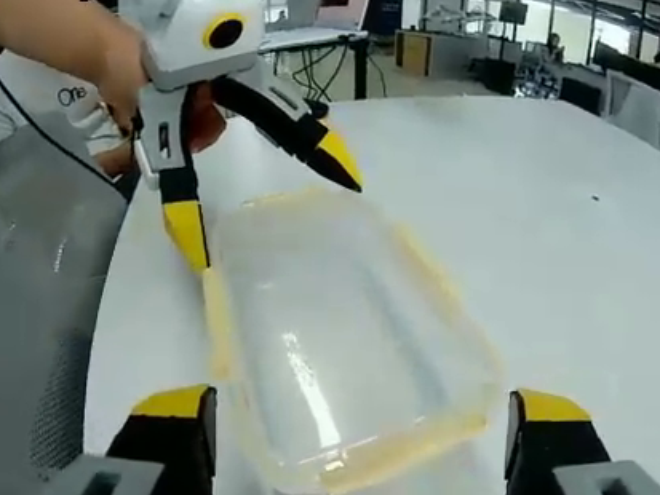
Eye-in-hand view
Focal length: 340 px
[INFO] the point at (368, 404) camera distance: 18 centimetres
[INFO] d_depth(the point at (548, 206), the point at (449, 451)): 19 centimetres
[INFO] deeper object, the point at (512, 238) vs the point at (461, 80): The point at (461, 80)
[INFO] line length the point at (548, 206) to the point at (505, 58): 539 centimetres
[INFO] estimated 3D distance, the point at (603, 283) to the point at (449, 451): 22 centimetres
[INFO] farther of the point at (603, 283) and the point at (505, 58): The point at (505, 58)
